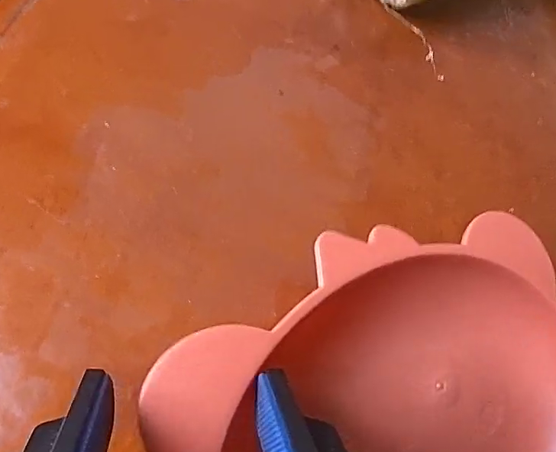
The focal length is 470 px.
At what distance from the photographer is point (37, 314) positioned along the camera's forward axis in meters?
0.131

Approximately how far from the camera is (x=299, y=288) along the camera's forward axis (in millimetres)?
158

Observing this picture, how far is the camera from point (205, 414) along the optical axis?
0.108 meters

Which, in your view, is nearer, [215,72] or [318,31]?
[215,72]

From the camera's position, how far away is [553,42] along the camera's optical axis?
27.9 cm

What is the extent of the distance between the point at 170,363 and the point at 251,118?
10.3cm

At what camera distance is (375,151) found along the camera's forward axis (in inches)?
7.44

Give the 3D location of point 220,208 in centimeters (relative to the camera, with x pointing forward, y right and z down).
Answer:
(16.1, -2.0, -0.6)

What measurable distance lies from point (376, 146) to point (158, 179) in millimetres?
90

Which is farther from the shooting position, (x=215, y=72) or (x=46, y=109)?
(x=215, y=72)

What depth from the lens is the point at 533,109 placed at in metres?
0.236

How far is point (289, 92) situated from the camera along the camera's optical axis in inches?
7.46

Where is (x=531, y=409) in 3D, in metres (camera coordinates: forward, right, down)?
(0.151, 0.100, 0.066)

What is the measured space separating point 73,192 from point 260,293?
0.239 ft

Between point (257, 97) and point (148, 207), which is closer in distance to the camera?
point (148, 207)

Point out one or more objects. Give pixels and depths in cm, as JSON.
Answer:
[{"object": "pink plate", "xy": [423, 401], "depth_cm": 14.8}, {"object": "desk", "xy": [194, 126], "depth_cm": 17.1}]

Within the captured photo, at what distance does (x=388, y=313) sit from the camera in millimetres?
144

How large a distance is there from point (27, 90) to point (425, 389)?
0.185 m
